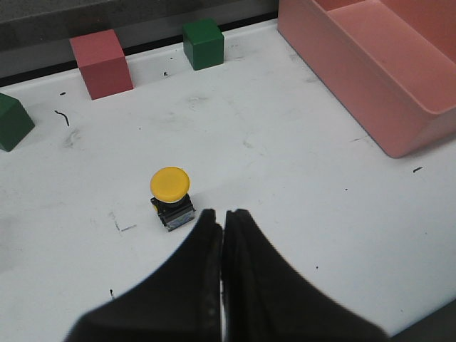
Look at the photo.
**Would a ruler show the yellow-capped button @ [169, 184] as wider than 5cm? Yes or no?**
no

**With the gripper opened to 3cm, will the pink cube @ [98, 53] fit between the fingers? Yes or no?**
no

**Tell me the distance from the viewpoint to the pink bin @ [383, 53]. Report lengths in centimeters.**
56cm

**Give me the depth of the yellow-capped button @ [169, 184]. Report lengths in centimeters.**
34cm

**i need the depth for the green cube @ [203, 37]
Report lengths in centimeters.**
50cm

